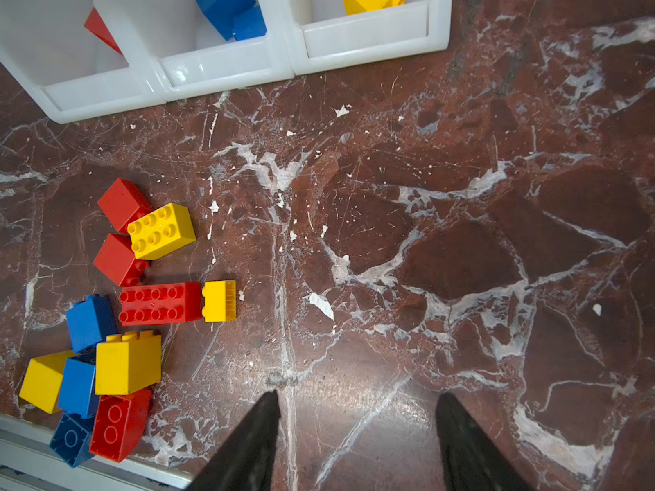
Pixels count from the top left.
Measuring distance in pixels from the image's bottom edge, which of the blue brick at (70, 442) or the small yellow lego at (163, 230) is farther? the small yellow lego
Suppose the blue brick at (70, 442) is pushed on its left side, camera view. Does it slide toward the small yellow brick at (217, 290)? yes
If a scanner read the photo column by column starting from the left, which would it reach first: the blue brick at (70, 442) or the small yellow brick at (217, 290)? the blue brick
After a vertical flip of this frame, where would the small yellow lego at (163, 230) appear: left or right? left
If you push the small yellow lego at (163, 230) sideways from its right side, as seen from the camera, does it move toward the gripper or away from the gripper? away from the gripper
